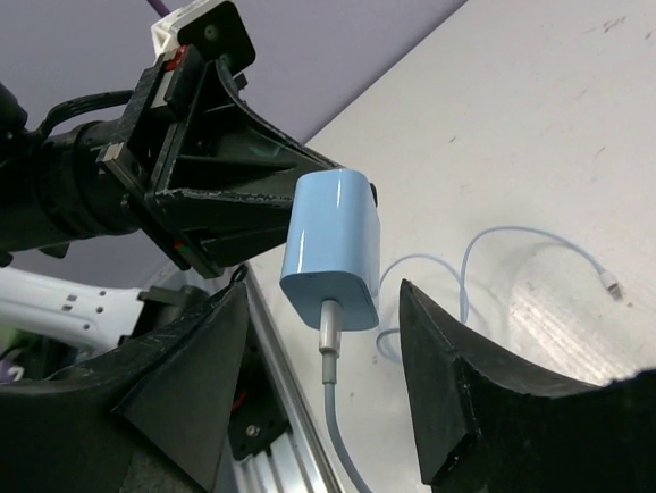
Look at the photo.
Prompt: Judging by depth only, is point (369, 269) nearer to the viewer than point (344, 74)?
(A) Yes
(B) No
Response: (A)

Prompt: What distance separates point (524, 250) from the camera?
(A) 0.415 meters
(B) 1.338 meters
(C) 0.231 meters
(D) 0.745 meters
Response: (A)

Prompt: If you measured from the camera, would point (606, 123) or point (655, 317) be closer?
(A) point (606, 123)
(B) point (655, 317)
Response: (B)

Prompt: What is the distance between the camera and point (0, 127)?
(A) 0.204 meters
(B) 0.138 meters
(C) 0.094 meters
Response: (A)

